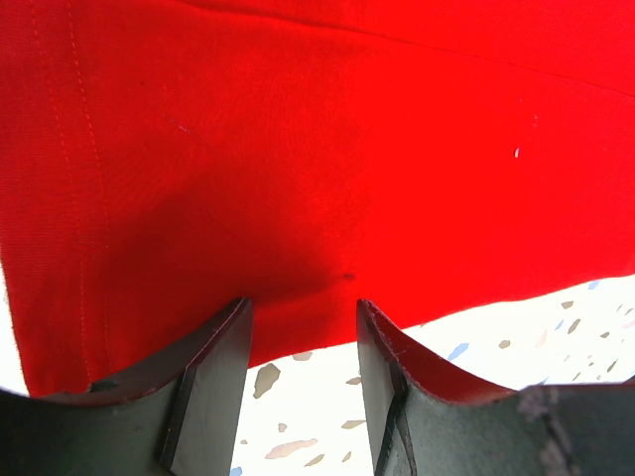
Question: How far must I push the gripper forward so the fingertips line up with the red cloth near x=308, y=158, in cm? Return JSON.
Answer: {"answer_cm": 2.8}

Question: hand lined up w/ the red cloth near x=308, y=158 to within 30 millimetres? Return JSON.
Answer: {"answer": false}

